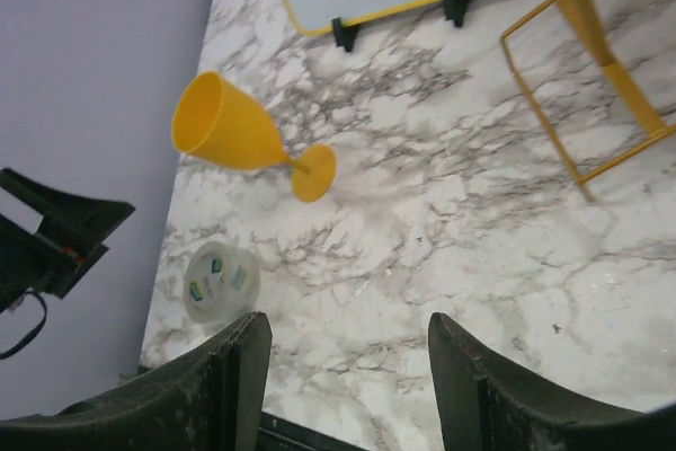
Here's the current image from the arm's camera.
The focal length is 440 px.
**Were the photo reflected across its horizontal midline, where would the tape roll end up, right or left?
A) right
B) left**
B

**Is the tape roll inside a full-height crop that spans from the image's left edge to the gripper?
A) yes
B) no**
A

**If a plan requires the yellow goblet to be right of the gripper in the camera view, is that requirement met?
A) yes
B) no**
B

